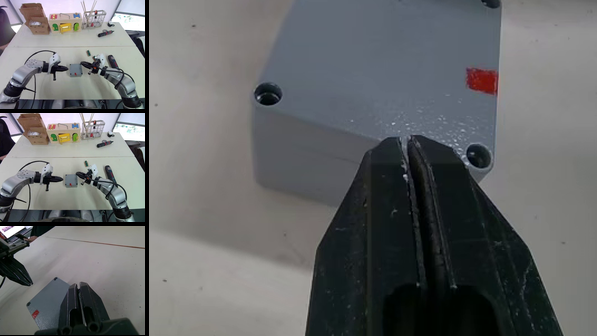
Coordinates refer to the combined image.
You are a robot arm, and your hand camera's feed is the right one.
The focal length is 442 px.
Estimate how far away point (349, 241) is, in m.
0.066
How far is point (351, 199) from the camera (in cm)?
7.5
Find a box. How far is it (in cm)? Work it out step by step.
Location: (297, 161)
Edge pixels: (263, 70), (496, 85)
Span in the image = sqrt((496 - 263)**2 + (85 - 70)**2) = 233 px
Real span ~ 7.3 cm
Depth = focal length * real span / span in the image = 442 * 7.3 / 233 = 13.8 cm
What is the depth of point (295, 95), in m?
0.122
